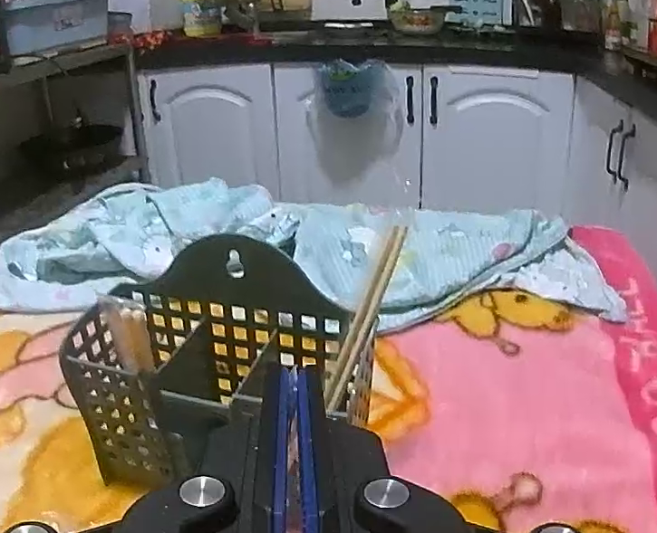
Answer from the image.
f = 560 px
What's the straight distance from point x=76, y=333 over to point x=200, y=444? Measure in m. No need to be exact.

~0.10 m

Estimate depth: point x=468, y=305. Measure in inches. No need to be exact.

~22 in

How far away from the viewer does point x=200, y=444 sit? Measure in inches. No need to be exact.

~12 in

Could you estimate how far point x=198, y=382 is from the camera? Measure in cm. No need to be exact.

~34 cm

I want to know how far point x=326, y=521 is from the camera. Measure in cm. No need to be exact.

~8 cm

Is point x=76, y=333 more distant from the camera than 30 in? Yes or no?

no

